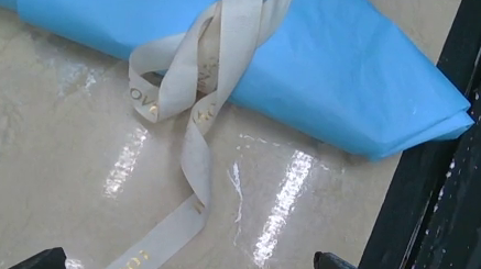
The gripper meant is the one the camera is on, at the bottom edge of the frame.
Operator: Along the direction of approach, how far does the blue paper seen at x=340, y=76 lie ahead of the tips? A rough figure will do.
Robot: 18 cm.
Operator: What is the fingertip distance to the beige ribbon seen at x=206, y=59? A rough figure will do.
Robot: That's about 17 cm.
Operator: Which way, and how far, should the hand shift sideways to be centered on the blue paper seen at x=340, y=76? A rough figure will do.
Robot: Best guess: 10 cm right.
